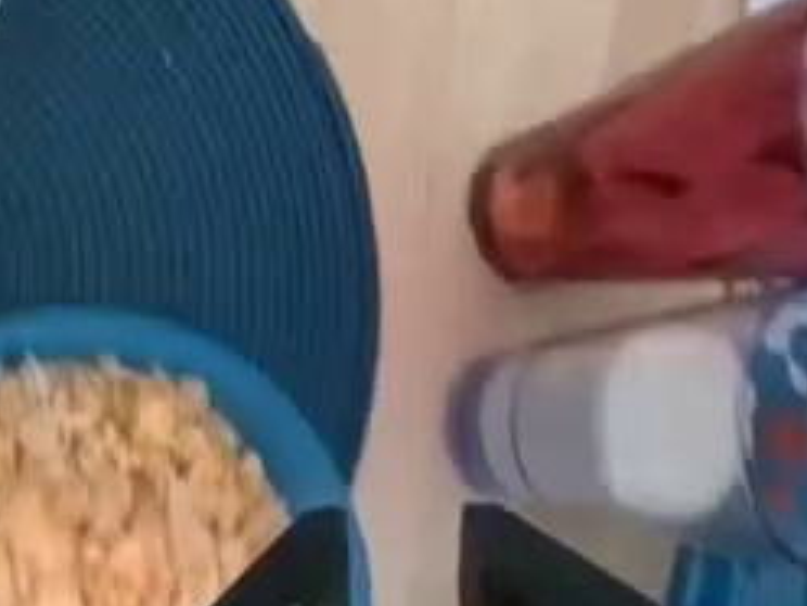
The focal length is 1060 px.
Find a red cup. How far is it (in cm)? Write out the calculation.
Pixel: (776, 161)
Endpoints: (728, 30), (728, 278)
Span in pixels = 278 − 30 = 248 px
Real span ≈ 7.7 cm
Depth = focal length × real span ÷ span in pixels = 1060 × 7.7 ÷ 248 = 32.9 cm
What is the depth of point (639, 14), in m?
0.480
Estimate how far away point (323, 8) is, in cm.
40.1
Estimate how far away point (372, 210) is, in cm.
40.8
